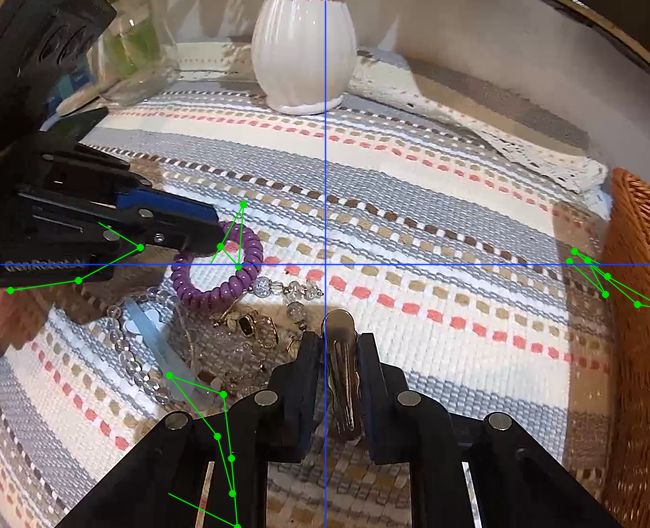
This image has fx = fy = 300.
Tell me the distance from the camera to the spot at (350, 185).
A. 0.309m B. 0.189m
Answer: B
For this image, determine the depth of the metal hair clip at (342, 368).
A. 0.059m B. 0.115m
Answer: B
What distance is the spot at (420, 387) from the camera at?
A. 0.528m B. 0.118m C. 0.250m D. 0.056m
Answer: B
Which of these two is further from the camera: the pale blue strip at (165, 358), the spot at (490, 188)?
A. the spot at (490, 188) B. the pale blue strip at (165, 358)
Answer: A
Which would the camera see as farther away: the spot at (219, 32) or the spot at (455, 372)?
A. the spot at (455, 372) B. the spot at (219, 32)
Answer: B
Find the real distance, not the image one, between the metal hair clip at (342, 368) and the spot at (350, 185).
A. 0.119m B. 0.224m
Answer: A
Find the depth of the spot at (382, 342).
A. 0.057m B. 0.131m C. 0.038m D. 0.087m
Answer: B
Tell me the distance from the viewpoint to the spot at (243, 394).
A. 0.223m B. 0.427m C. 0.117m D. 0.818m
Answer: C
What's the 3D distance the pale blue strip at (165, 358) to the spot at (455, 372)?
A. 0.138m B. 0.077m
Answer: A
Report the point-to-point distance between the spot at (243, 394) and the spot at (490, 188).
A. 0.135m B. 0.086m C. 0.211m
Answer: C
